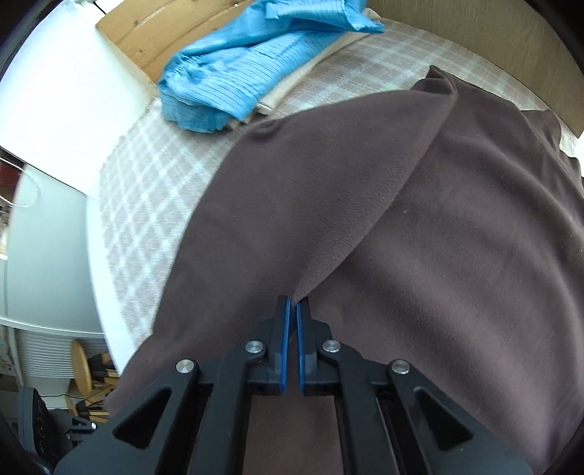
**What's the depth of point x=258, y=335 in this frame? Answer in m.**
Its depth is about 0.092m.

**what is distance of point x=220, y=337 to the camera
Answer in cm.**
14.6cm.

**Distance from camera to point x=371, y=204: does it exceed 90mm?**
Yes.

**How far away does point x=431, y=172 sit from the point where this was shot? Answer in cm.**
I'd estimate 14.9cm.

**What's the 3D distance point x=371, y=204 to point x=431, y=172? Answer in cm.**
They're about 7.0cm apart.

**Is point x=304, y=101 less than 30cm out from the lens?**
Yes.

